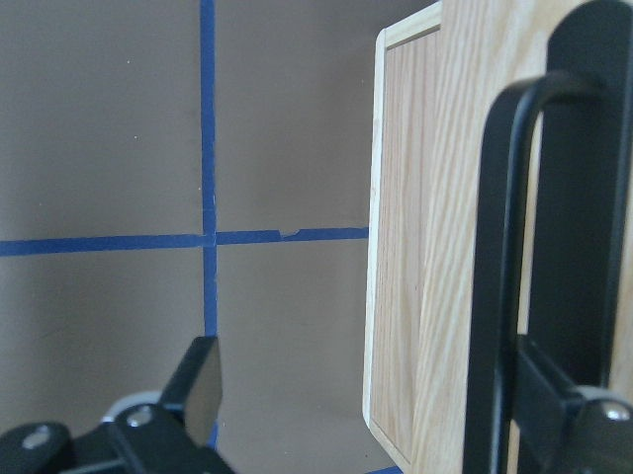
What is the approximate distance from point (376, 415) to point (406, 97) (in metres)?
0.256

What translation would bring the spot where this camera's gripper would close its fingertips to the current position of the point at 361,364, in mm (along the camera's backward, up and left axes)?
(-249, -76, -21)

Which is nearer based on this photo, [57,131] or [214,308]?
[57,131]

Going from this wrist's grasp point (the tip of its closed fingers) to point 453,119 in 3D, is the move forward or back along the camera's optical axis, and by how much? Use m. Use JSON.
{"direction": "forward", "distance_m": 0.058}

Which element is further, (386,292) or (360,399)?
(360,399)

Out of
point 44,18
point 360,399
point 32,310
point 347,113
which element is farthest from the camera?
point 360,399

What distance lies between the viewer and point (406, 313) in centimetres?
33.6

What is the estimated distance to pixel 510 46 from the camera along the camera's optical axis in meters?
0.182

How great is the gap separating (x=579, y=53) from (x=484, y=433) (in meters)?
0.117

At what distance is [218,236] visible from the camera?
0.344 meters

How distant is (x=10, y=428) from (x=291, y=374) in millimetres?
203

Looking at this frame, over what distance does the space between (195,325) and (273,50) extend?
21.1cm

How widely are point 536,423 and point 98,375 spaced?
31.1 centimetres

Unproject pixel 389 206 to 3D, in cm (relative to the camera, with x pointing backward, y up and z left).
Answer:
(-35.2, 2.2, -4.9)

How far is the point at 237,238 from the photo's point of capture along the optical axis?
349 millimetres

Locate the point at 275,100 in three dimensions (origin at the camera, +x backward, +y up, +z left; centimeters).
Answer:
(-34.0, 10.0, 3.6)

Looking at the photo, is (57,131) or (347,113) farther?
(347,113)

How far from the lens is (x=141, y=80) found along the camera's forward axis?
0.308 m

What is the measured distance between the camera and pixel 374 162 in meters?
0.372

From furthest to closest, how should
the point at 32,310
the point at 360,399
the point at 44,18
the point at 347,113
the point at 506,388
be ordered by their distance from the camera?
the point at 360,399
the point at 347,113
the point at 32,310
the point at 44,18
the point at 506,388

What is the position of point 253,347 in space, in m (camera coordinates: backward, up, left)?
(-0.370, -0.089, 0.057)

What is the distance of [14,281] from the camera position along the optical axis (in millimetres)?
304

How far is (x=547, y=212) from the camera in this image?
0.146m

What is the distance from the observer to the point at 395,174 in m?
0.341

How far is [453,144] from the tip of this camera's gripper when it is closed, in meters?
0.112

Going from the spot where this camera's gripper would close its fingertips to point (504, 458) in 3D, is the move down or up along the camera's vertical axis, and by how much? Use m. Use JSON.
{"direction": "down", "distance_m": 0.027}
